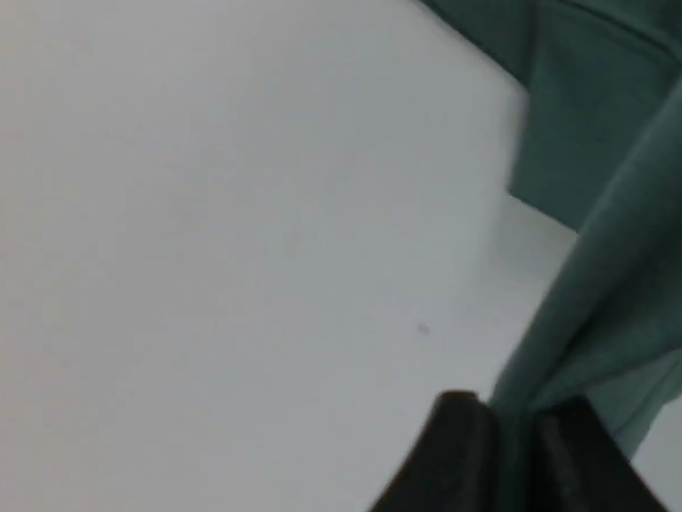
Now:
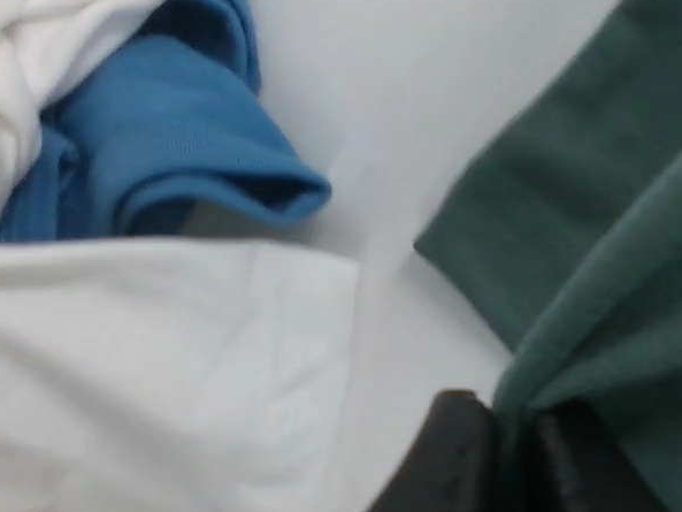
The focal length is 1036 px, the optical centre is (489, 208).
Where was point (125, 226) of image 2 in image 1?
out of view
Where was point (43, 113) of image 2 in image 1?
out of view
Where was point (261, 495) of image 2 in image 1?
out of view
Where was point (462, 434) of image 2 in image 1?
on the gripper
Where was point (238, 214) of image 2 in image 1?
out of view
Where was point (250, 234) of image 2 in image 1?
out of view
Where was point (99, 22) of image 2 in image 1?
out of view
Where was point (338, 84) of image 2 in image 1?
out of view
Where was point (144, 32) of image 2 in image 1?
out of view
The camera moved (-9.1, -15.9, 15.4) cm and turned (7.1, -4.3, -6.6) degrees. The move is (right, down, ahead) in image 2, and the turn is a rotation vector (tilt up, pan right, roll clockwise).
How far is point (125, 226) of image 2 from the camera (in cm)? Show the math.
Same point in image 1: out of view, so can't triangulate
Estimated depth ≈ 20.7 cm
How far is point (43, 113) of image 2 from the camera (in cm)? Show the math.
Same point in image 1: out of view, so can't triangulate
Estimated depth ≈ 21.5 cm
